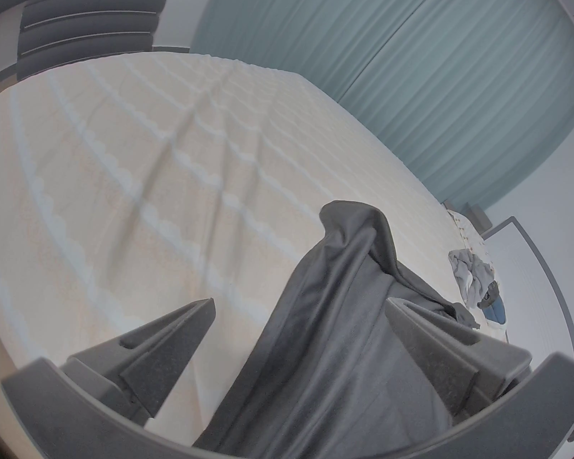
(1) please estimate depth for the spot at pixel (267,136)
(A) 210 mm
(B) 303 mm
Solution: (B)
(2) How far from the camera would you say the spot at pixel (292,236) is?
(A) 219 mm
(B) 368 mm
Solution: (A)
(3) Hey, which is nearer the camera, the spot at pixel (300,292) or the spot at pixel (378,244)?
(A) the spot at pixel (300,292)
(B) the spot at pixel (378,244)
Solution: (A)
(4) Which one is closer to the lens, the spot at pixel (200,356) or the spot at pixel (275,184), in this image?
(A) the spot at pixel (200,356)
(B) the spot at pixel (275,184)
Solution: (A)
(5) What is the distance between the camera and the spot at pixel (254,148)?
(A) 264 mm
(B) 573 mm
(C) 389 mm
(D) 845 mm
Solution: (A)
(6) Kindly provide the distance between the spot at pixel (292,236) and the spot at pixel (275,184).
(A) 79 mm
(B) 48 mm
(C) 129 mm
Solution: (A)
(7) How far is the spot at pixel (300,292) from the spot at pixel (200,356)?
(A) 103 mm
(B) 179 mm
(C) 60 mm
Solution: (A)
